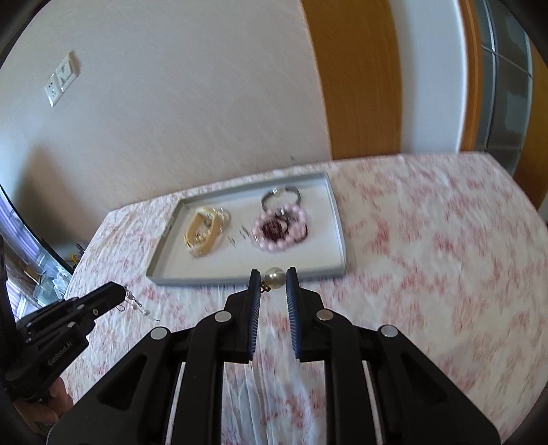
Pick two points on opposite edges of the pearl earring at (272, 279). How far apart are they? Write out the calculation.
Real size ≈ 1.3 cm
Opposite edges: (269, 269), (275, 289)
Size in the image = sqrt((275 - 269)^2 + (289 - 269)^2) = 21 px
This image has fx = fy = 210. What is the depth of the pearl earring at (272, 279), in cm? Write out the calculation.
Depth = focal length * real size / size in the image = 210 * 1.3 / 21 = 13.0 cm
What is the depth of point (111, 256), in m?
0.392
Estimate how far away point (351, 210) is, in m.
0.312
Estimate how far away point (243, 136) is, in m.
0.410
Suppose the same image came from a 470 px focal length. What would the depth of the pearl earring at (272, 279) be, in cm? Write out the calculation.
Depth = focal length * real size / size in the image = 470 * 1.3 / 21 = 29.1 cm
